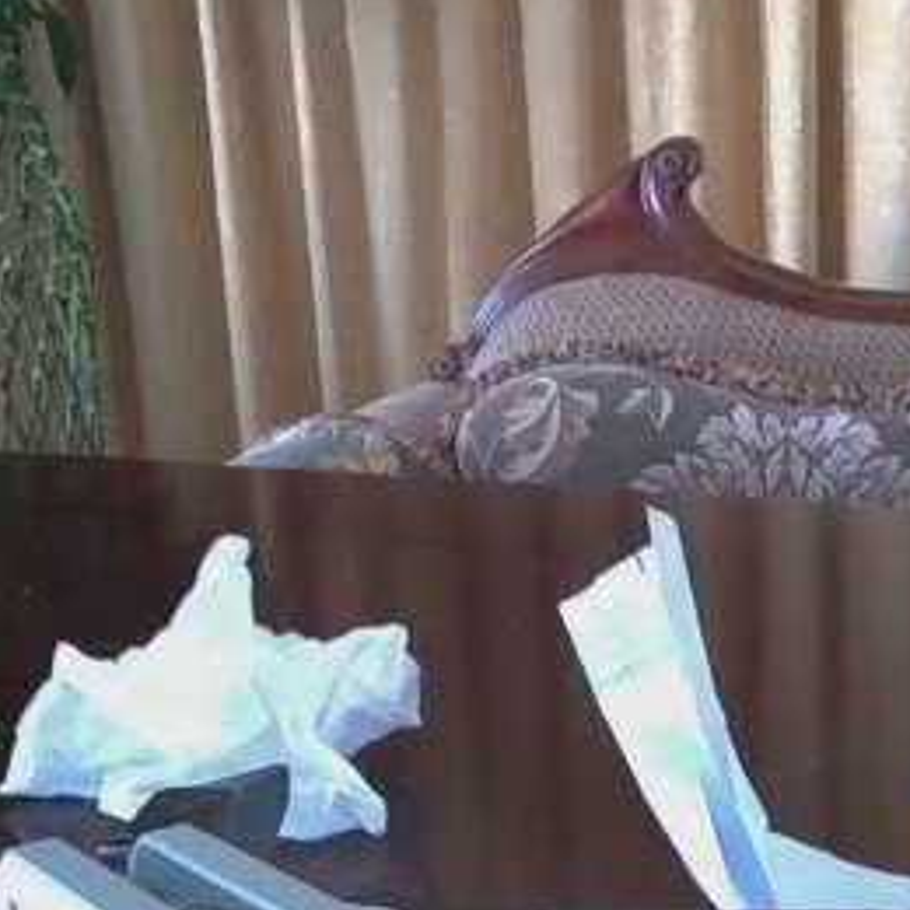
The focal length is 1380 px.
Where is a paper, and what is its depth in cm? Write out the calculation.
Pixel: (218, 698)
Edge pixels: (58, 651), (411, 726)
Apparent span = √((411 − 58)² + (726 − 651)²) = 361 px
Physical span ≈ 7.5 cm
Distance = focal length × physical span / apparent span = 1380 × 7.5 / 361 = 28.7 cm
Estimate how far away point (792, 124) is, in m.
2.121
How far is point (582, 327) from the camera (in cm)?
162.1
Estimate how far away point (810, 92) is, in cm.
209.7
